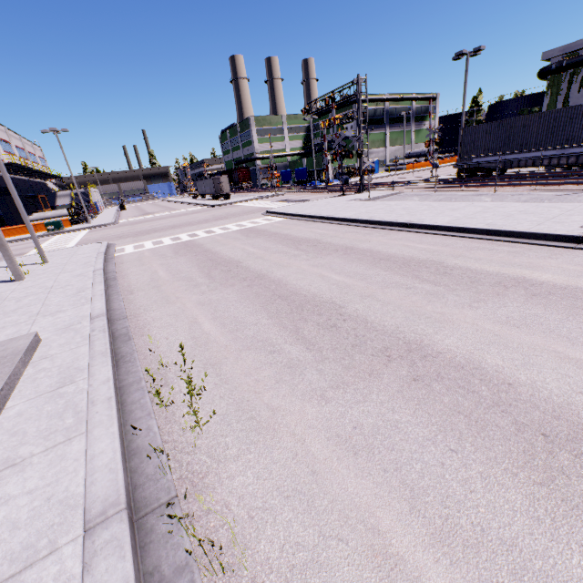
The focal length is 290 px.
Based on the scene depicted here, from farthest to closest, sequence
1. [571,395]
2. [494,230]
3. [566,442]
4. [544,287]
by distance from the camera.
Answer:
1. [494,230]
2. [544,287]
3. [571,395]
4. [566,442]

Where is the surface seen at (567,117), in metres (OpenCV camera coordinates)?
(17.01, -10.73, 17.94)

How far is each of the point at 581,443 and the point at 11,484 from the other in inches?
232

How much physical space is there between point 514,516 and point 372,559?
4.13 ft

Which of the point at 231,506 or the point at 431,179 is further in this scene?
the point at 431,179

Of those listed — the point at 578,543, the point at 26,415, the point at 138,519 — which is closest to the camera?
the point at 578,543

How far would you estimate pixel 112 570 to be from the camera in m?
2.21

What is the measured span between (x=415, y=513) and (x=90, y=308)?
8.32 metres

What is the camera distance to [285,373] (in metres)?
4.58

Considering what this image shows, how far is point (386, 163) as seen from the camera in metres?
65.2

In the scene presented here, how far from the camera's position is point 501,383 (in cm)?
380

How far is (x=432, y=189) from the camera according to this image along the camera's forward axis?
72.6 ft

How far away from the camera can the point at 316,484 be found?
2.91 metres

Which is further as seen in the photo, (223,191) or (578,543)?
(223,191)

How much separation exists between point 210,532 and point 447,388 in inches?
125

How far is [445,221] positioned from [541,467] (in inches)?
418

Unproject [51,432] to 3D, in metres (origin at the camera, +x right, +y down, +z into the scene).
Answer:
(-3.03, 1.77, 3.67)

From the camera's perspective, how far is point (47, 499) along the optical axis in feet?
9.31

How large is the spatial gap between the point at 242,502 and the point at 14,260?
45.5 feet

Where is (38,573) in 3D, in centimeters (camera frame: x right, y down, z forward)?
(-197, 220, 228)

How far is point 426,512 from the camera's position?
256cm

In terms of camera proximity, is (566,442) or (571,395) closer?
(566,442)

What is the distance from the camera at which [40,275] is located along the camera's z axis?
39.7 feet
